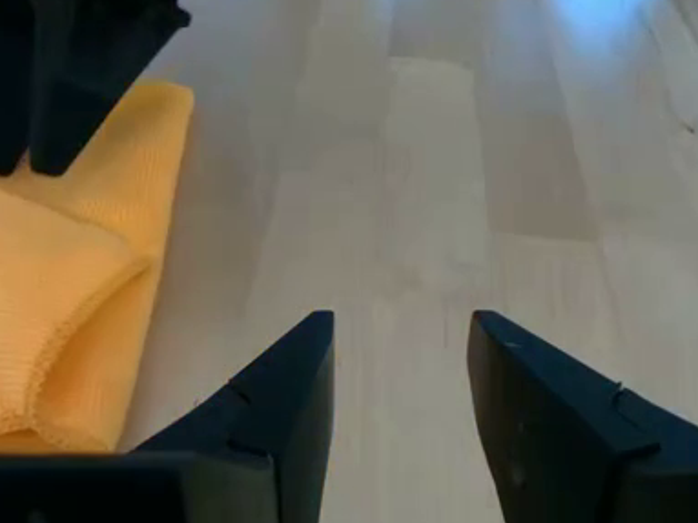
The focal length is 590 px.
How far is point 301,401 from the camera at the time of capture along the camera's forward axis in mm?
73

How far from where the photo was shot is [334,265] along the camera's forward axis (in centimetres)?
23.1

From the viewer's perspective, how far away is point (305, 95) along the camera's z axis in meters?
0.301

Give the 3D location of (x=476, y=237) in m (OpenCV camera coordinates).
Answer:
(0.053, -0.010, 0.244)

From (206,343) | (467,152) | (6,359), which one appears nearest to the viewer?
(6,359)

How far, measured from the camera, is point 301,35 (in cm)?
33.8

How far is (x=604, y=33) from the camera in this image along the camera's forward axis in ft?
1.167

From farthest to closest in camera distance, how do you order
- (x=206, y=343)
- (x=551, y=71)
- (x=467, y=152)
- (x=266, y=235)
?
(x=551, y=71) > (x=467, y=152) > (x=266, y=235) > (x=206, y=343)

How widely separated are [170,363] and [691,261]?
0.207m

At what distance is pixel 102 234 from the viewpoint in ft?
0.692

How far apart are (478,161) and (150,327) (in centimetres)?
16.2

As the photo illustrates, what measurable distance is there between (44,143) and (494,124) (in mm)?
202

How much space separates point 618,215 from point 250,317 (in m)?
0.163

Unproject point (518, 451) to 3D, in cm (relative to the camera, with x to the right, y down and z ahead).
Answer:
(2.4, 2.6, 8.3)

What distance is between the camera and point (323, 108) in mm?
295

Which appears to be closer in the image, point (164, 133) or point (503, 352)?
point (503, 352)

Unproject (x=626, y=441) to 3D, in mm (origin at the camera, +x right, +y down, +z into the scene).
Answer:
(29, 19, 63)

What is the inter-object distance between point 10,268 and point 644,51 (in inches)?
13.66

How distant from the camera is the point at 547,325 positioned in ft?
0.713

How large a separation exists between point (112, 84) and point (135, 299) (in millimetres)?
80

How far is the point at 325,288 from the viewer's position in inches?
8.81

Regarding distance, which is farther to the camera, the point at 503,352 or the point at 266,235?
the point at 266,235

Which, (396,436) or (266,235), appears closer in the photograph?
(396,436)
